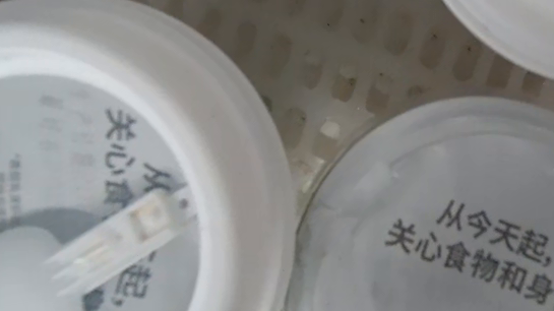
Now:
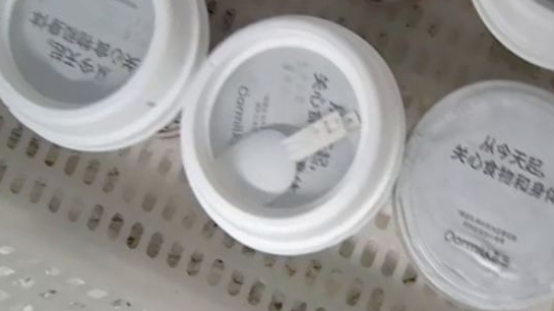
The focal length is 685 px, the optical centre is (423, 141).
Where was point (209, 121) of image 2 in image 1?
out of view
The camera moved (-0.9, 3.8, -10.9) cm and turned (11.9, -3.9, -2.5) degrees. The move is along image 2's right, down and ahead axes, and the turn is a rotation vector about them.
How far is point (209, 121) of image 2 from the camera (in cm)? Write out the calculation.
In image 1: out of view, so can't triangulate
Depth by eye ≈ 21.5 cm
